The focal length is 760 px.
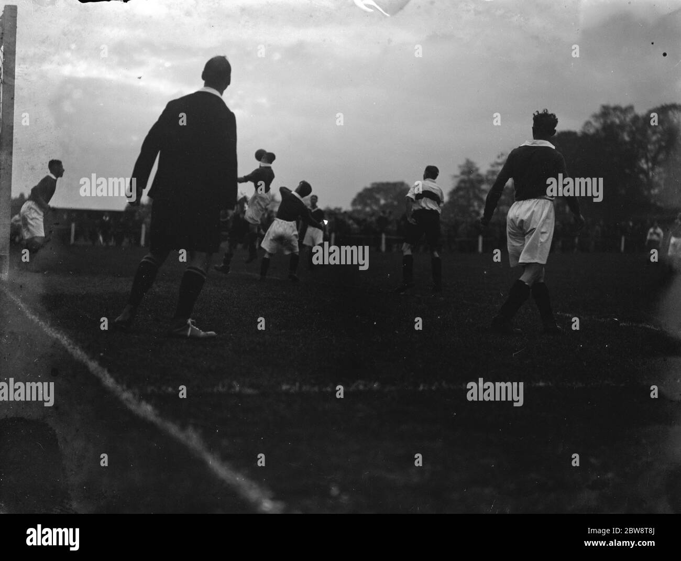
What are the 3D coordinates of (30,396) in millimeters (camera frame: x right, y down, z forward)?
(-2056, 769, 5062)

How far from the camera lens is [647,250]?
6848 millimetres

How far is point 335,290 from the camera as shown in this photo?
740 cm

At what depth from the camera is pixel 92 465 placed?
4617 millimetres

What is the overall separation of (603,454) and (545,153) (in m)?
2.68

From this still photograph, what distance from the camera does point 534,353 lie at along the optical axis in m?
5.86

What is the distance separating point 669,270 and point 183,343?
3905mm

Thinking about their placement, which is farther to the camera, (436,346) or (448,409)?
(436,346)

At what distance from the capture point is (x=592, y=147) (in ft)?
24.0

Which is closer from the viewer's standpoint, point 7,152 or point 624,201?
point 7,152

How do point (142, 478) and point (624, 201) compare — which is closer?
point (142, 478)

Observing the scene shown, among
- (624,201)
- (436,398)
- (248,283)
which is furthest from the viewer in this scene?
(248,283)

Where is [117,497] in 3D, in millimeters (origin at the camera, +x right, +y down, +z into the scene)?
(-1281, 1248, 4391)

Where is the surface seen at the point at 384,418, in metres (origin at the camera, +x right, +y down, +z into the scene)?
(0.27, 0.84, 4.66)

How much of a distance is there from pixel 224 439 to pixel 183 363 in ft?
3.20

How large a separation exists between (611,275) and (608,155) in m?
1.79

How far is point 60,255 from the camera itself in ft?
20.0

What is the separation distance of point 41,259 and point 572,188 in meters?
4.41

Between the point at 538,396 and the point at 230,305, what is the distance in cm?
290

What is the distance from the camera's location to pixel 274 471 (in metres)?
4.25

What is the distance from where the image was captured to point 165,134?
18.6ft

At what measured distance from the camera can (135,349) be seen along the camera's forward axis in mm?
5391

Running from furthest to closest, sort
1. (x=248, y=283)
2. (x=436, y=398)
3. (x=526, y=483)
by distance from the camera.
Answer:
(x=248, y=283)
(x=436, y=398)
(x=526, y=483)
